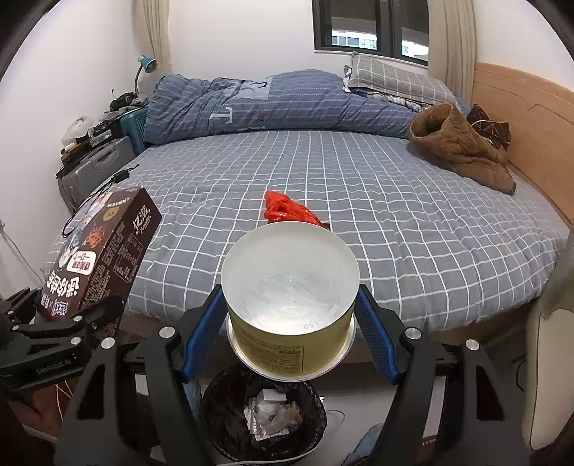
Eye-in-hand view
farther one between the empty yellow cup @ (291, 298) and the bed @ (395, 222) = The bed.
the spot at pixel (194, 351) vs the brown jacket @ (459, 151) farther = The brown jacket @ (459, 151).
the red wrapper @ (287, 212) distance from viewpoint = 360 mm.
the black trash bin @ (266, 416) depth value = 490 mm.
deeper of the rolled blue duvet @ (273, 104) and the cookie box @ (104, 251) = The rolled blue duvet.
